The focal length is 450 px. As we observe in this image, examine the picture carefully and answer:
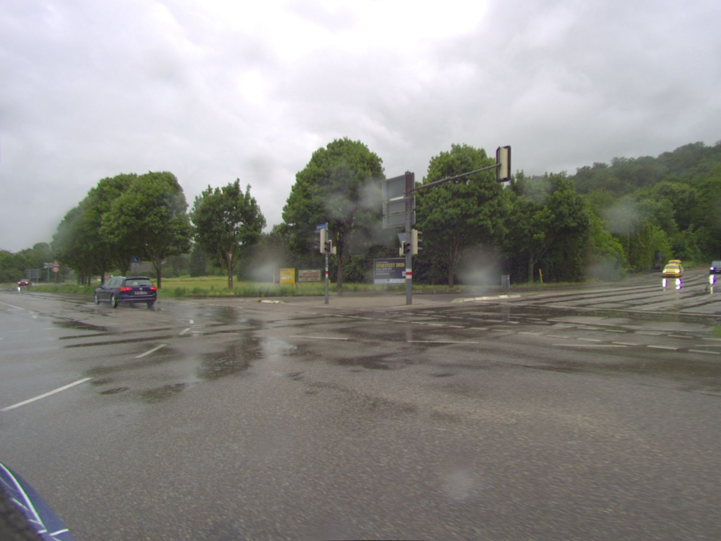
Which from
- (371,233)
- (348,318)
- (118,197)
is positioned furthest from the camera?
(118,197)

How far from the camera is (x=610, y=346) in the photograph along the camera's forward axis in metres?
8.96

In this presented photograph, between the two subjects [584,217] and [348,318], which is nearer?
[348,318]

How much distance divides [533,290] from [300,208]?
732 inches

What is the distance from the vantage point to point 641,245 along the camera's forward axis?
57320 mm

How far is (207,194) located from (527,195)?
2855 centimetres

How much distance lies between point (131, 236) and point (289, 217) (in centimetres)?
1674

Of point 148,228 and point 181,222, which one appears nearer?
point 148,228

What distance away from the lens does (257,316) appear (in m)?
16.6

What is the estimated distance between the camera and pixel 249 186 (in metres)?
39.0

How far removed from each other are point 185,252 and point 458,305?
33.3 m

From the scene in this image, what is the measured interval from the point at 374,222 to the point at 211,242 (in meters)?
14.2

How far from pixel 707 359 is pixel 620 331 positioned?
2068 mm

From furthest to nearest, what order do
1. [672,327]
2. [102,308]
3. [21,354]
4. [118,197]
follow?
1. [118,197]
2. [102,308]
3. [672,327]
4. [21,354]

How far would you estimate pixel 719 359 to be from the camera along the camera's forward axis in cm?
1053

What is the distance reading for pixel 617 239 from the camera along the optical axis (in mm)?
49564

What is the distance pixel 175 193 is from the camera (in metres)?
43.7

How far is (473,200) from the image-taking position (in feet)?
109

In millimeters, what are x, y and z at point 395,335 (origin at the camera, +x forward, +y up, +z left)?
(10939, -1529, -864)

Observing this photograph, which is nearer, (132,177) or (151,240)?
(151,240)

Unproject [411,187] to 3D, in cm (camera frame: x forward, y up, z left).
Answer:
(2088, 375, -240)

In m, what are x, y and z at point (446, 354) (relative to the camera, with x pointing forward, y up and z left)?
(33.82, -6.16, -6.52)

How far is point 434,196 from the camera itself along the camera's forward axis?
34766mm
